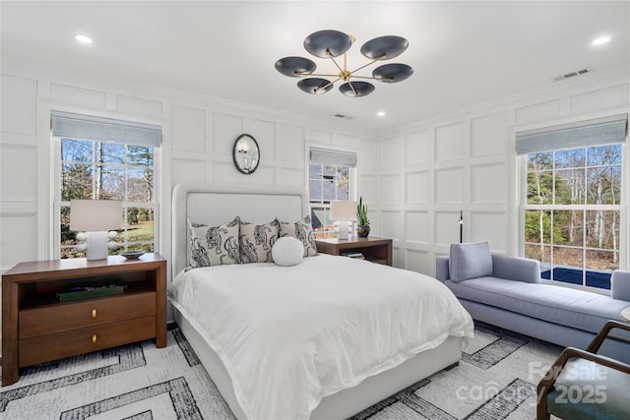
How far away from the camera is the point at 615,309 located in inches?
94.8

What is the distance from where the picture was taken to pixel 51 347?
2.40 meters

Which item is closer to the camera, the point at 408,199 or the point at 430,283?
the point at 430,283

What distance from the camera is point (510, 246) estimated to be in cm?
374

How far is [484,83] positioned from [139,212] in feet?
13.1

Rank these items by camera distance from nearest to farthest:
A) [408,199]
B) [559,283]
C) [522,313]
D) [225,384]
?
[225,384] < [522,313] < [559,283] < [408,199]

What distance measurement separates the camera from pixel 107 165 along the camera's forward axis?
130 inches

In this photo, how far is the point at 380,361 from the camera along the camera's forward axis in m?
1.86

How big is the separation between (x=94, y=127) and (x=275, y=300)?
8.78ft

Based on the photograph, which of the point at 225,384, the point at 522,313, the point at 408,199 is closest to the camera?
the point at 225,384

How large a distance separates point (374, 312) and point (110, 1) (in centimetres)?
257

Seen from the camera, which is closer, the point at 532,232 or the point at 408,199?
the point at 532,232

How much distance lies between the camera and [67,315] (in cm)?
246

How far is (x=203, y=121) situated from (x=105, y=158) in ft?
3.63

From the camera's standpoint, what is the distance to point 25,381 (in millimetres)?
2246

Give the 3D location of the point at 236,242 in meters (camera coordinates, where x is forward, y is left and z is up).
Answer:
(3.23, 0.81, -0.34)

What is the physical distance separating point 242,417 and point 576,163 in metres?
4.00

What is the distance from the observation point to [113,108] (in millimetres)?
3217

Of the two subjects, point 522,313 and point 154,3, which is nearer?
point 154,3

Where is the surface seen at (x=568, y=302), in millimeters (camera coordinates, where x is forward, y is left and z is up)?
(2625, -2123, -775)

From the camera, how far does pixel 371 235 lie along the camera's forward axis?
5.42 meters

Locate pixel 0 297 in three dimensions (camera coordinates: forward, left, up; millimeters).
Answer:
(2730, 2740, -763)

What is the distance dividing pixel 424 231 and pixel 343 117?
6.89 feet
